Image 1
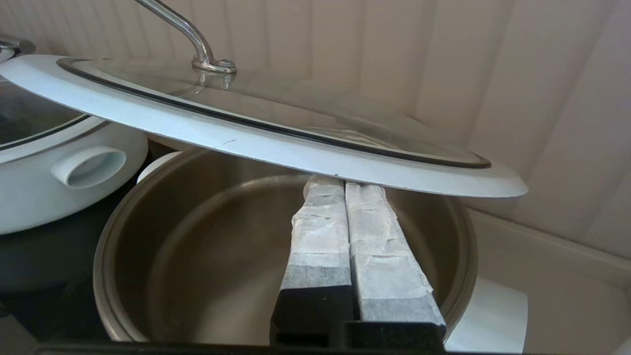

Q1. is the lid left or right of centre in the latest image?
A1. Left.

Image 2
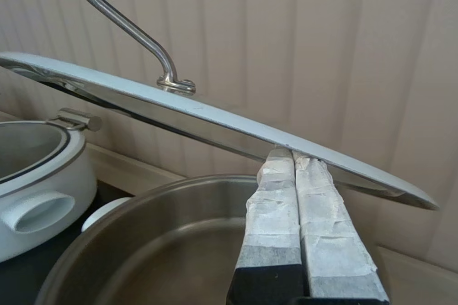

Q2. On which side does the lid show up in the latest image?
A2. Left.

